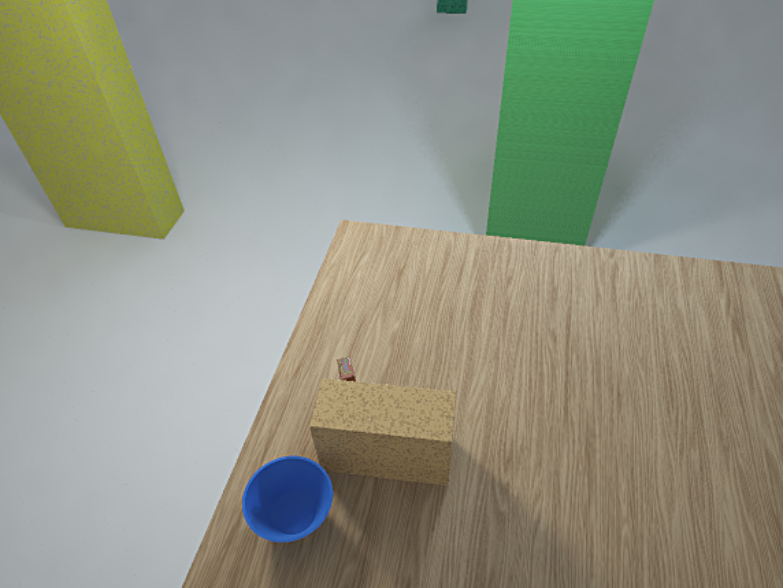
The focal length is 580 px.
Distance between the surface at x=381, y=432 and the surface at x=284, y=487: 147 millimetres
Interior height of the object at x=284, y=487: 39 millimetres
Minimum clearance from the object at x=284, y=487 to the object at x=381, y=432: 11 millimetres
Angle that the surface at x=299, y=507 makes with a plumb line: 90 deg
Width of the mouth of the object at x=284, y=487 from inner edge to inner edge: 93 millimetres
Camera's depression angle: 45 deg
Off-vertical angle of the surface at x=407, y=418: 90 deg
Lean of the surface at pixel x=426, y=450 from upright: 0 deg
